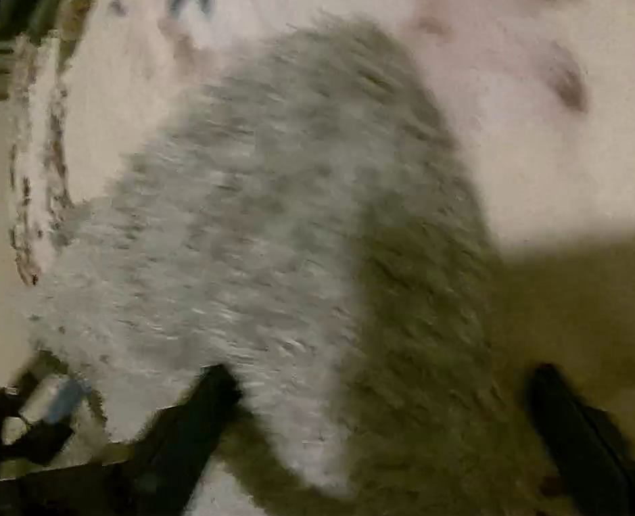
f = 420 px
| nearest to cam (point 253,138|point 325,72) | Point 325,72. |
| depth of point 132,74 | 8.4 inches. |
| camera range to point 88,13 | 11.3 inches. |
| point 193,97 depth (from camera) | 6.6 inches. |
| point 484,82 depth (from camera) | 3.3 inches. |
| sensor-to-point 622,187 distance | 2.7 inches. |
